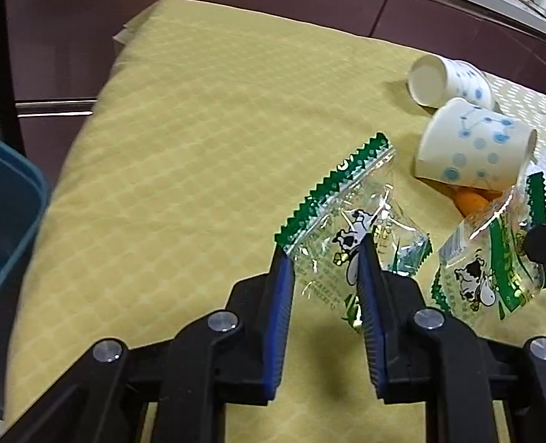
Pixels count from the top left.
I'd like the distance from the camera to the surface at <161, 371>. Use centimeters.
7.6 cm
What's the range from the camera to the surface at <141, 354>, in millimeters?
81 mm
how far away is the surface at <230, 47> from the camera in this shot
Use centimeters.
32.2 cm
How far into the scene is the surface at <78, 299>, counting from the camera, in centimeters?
15.4 cm
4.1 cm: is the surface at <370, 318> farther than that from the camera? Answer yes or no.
yes
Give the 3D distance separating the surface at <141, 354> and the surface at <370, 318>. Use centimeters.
5.3 cm
